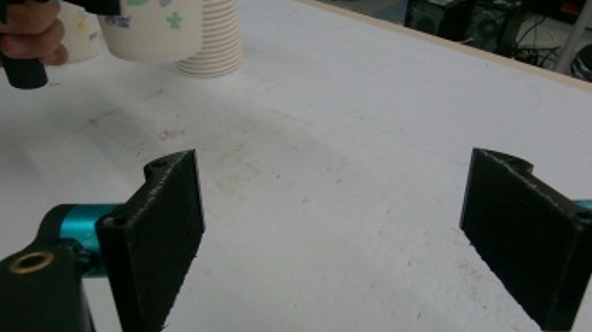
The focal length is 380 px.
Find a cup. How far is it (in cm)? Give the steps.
Location: (153, 33)
Opposite edges: (101, 24), (201, 24)
Apparent size = 201 - 101 = 100 px
Real size ≈ 5.1 cm
Depth = focal length · real size / apparent size = 380 · 5.1 / 100 = 19.4 cm
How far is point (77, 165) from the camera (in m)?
0.28
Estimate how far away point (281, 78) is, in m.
0.39
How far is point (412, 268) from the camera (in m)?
0.22
